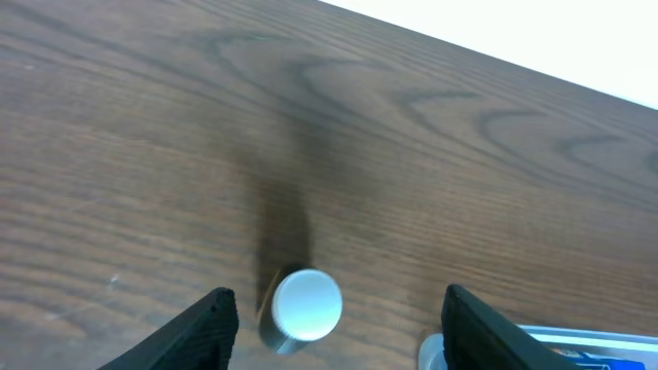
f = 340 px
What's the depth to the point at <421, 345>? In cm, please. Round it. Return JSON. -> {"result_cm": 26}
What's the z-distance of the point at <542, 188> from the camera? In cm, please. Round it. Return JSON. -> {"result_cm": 35}
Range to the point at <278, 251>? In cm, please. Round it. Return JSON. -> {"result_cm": 26}
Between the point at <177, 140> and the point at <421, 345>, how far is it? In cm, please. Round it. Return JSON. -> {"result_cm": 25}
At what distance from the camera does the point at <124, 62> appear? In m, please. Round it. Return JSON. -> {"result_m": 0.28}
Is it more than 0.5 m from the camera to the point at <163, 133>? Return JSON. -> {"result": false}
